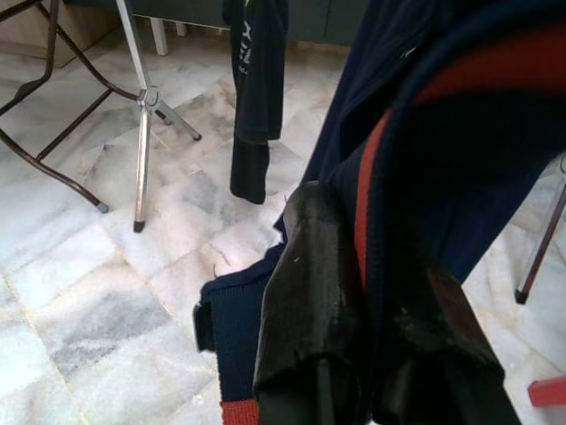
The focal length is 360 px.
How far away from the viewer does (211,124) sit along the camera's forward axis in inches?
53.66

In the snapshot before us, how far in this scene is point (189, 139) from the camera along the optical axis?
50.96 inches

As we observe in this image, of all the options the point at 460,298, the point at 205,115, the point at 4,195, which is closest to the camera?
the point at 460,298

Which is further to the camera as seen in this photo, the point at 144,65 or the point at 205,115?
the point at 205,115

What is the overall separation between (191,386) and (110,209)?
22.43 inches

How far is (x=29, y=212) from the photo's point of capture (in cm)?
103.3

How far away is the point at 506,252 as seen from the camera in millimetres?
1068

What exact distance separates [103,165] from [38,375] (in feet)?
2.135

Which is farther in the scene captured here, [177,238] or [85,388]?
[177,238]

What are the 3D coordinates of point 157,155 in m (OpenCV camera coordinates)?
(-0.432, -0.196, 1.230)

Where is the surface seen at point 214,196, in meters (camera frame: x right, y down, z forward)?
(-0.216, -0.050, 1.124)

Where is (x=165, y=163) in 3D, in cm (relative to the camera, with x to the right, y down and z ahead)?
(-39.4, -16.5, 120.7)

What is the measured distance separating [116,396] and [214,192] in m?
0.607

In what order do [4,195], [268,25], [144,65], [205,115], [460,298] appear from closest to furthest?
[460,298] → [268,25] → [144,65] → [4,195] → [205,115]

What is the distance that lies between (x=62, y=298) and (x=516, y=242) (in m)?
1.279

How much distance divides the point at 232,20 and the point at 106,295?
27.72 inches

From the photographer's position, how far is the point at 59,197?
1.077 m

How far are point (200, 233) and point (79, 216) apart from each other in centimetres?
35.8

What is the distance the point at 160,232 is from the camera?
102.2cm

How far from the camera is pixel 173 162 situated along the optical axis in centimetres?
121.0

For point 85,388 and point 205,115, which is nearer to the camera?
point 85,388

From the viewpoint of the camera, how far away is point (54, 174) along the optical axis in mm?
983

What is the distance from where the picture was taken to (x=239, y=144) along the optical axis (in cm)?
90.8
